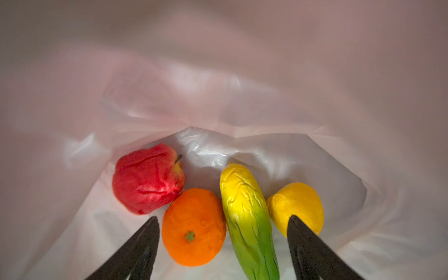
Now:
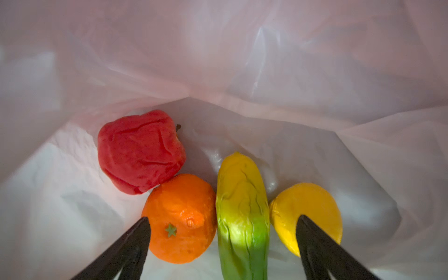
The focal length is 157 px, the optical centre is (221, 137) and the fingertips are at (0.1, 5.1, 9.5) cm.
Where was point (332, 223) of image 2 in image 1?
[316, 215]
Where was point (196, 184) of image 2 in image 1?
[202, 195]
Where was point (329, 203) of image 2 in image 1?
[313, 198]
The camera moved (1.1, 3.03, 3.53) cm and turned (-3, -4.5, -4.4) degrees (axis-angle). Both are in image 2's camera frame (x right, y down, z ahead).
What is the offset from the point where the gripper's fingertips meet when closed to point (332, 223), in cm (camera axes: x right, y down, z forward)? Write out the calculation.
Match in image 1: (316, 215)
Lens distortion: small
With the camera's turn undone = (316, 215) rotated by (3, 4.5, 4.4) degrees = (325, 216)
Disparity in x = 325 - 332 = -7 px, too small to triangulate
Depth by eye ≈ 12.0 cm
Right of the camera ≈ 8.5 cm
Down from the camera ≈ 6.1 cm
Offset = (right, down, depth) - fingertips = (8.5, 6.1, 12.0) - (0.1, 5.1, 9.5) = (8.4, 1.0, 2.5) cm
Between the fingers? no
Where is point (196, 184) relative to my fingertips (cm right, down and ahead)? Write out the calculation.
Match in image 1: (202, 195)
Lens distortion: small, but non-square pixels can throw off triangulation
Depth by eye ≈ 13.6 cm
Right of the camera ≈ -2.2 cm
Down from the camera ≈ 3.8 cm
Offset = (right, down, depth) - fingertips = (-2.2, 3.8, 13.6) - (0.1, 5.1, 9.5) = (-2.3, -1.3, 4.1) cm
Between the fingers? no
